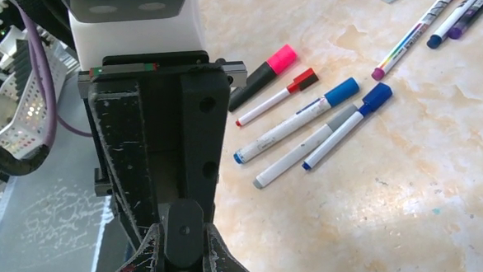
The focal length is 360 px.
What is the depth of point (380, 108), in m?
0.328
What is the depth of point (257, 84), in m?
0.438
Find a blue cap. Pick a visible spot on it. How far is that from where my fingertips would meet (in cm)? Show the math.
Where the fingertips would meet: pixel (186, 232), depth ≈ 14.9 cm
Blue cap: pixel (345, 90), depth ≈ 34.8 cm
Forward = object depth - fingertip depth = 34.8 - 14.9 = 19.9 cm
Right of the fingertips ≈ 15.0 cm
Down from the fingertips ≈ -11.1 cm
Straight-line distance = √(forward² + right² + down²) = √(19.9² + 15.0² + (-11.1)²) = 27.3 cm
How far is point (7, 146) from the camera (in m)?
0.797
